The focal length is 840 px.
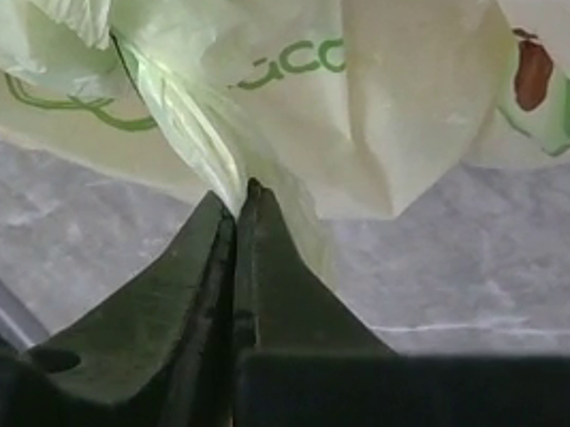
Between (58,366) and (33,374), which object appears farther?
(58,366)

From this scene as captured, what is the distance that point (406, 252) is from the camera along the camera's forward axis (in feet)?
0.98

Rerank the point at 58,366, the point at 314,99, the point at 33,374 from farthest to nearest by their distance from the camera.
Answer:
1. the point at 314,99
2. the point at 58,366
3. the point at 33,374

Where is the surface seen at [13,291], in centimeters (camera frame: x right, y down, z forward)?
(-11.3, 3.2, 35.3)

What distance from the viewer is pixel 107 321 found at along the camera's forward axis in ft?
0.29

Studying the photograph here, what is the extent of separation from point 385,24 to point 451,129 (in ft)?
0.09

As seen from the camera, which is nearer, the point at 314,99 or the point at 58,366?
the point at 58,366

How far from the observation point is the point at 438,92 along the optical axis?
17.8 centimetres

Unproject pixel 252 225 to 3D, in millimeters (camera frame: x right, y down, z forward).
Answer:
(-5, 2, 123)

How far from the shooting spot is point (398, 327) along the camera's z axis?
0.32 metres

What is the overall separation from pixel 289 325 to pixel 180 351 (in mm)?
12

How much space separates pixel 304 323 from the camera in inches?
3.48

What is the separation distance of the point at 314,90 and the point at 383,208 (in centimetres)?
3.3

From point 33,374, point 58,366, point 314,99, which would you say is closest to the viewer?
point 33,374

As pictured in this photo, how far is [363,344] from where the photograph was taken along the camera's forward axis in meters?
0.08

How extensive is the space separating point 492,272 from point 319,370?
268 mm

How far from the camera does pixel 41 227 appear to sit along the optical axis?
332 mm

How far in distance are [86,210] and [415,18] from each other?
18.7 cm

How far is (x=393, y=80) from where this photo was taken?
0.17m

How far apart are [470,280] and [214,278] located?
0.21 m

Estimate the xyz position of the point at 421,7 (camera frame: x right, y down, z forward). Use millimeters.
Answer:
(28, -43, 170)

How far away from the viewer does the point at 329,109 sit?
6.60 inches
